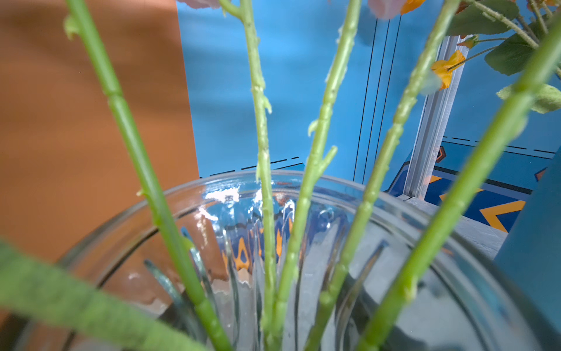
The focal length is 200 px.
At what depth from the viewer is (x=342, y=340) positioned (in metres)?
0.08

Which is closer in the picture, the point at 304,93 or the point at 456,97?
the point at 304,93

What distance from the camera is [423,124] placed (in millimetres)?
523

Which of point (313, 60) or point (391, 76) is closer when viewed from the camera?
point (313, 60)

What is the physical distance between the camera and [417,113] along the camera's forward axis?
0.51 meters

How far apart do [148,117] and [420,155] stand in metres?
0.64

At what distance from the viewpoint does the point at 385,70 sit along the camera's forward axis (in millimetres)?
390

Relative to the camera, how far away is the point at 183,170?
23.5 centimetres

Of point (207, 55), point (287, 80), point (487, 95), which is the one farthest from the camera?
point (487, 95)

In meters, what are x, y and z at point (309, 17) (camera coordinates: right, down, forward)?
(0.049, -0.197, 0.268)

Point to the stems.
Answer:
[263,182]

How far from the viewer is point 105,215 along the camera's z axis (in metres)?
0.21

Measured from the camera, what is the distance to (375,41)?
35.2 centimetres

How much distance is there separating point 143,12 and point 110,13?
25 millimetres

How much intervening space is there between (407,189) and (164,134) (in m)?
0.64

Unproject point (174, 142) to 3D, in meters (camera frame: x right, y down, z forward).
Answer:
(-0.111, -0.031, 0.221)

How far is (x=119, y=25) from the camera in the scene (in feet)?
0.56

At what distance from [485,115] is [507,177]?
13.6cm
